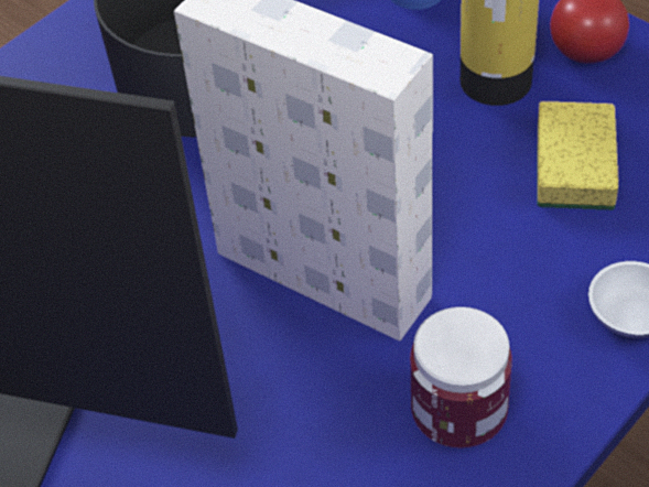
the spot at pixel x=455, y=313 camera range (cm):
113
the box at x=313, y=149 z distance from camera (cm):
111
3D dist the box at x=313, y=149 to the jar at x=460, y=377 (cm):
22
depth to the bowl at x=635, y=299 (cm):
125
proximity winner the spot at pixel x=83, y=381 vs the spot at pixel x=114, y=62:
spot at pixel x=83, y=381
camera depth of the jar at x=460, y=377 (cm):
109
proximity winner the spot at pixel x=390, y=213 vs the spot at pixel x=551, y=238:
spot at pixel x=390, y=213
